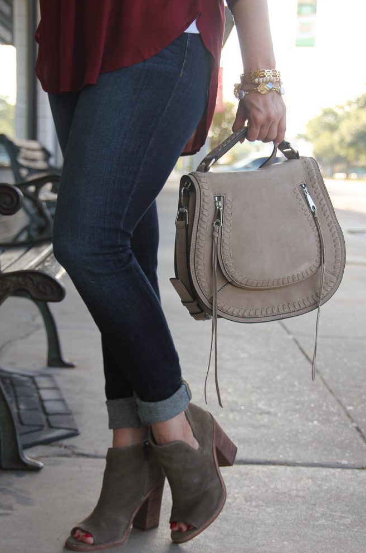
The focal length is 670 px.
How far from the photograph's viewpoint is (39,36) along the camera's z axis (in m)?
1.59

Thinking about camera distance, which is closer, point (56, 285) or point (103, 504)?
point (103, 504)

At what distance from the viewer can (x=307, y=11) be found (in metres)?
14.4

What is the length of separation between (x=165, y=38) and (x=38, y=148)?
5.20 m

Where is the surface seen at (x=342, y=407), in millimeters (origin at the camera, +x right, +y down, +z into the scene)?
(624, 513, 2619)

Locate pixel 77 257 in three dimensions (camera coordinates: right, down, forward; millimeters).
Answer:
(-216, -40, 1367)

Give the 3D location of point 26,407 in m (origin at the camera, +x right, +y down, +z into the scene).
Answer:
(-0.58, 0.48, 2.46)

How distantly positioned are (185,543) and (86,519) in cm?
25

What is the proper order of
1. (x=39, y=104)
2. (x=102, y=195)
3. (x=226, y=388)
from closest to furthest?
(x=102, y=195) → (x=226, y=388) → (x=39, y=104)

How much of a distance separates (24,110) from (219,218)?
727 centimetres

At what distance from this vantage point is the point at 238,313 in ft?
4.77

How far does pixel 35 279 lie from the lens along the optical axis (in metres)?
2.11

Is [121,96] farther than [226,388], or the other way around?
[226,388]

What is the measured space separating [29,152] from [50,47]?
4.55m

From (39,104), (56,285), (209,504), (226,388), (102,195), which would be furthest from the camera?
(39,104)

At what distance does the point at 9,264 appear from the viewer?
2.97 metres

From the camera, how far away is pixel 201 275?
141cm

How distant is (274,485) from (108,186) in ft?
3.50

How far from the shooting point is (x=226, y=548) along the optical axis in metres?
1.59

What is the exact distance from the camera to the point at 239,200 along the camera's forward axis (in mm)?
1459

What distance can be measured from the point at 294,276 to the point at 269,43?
1.75ft

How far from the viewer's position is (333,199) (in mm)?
22640
